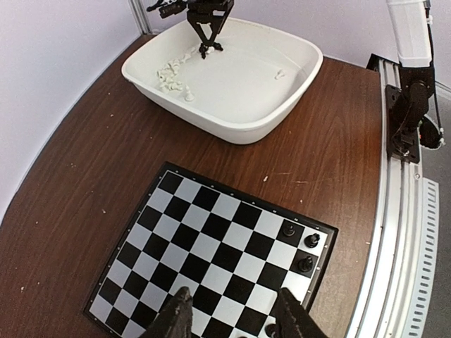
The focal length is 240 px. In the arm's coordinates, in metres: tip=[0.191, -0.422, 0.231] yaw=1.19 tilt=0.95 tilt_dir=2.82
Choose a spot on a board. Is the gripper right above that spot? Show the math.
Board: pixel (204, 239)
Spot straight below the gripper: (248, 299)
Offset right in the image ~ -0.057 m
Offset up in the image ~ 0.081 m
Image right, in the arm's axes = (cos(yaw), sin(yaw)) = (cos(1.19), sin(1.19)) = (0.372, 0.928)
Image up, in the arm's axes = (-sin(yaw), cos(yaw)) = (-0.928, 0.372)
Move = offset right * image right + offset up * image up = -0.057 * (0.372, 0.928) + 0.081 * (-0.928, 0.372) = (-0.096, -0.023) m
Target = tip + move = (0.191, -0.422) + (-0.096, -0.023) = (0.095, -0.445) m
Distance to move = sqrt((-0.096)**2 + (-0.023)**2) = 0.099 m
Lined up (within 0.02 m)? 0.099 >= 0.02, so no
